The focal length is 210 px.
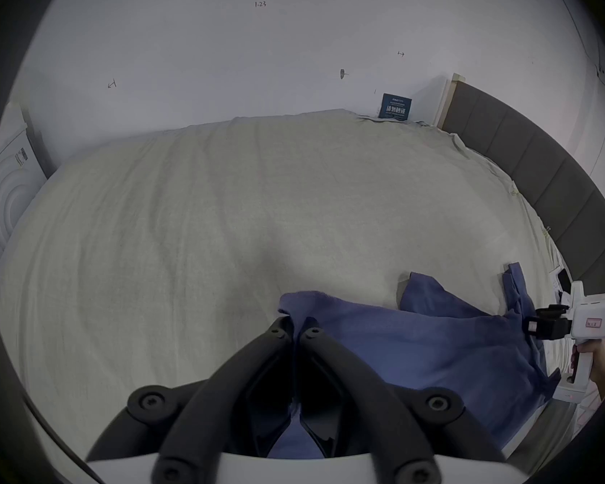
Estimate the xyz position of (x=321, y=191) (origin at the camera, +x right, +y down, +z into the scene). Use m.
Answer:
(0.037, -0.097, 0.390)

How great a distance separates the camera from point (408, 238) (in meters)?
0.334

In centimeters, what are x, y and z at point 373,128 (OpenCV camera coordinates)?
(26.6, -41.5, 65.3)

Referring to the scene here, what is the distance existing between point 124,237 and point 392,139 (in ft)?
2.606

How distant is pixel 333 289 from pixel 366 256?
0.078 m

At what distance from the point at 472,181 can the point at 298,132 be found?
579mm

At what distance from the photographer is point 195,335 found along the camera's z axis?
21.3 centimetres

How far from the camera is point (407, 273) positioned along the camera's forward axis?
292 millimetres

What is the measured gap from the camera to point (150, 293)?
232 mm

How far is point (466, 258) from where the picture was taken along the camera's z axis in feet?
1.031

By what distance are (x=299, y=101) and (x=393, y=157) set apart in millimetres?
493

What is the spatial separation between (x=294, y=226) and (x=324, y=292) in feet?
0.392

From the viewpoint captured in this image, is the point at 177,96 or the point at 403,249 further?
the point at 177,96

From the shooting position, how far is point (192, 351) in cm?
20.1

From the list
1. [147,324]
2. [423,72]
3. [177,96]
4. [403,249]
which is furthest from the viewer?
[423,72]

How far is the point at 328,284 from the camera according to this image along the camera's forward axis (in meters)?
0.274

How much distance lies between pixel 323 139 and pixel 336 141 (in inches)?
1.54

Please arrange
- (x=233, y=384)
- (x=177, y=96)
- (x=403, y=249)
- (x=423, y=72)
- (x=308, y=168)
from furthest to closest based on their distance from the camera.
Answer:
(x=423, y=72)
(x=177, y=96)
(x=308, y=168)
(x=403, y=249)
(x=233, y=384)

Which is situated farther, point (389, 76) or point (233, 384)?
point (389, 76)

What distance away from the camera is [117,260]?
0.251 metres

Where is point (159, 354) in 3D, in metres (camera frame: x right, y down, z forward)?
(-0.175, 0.143, 0.189)

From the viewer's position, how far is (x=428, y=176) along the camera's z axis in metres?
0.464

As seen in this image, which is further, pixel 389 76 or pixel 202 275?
pixel 389 76
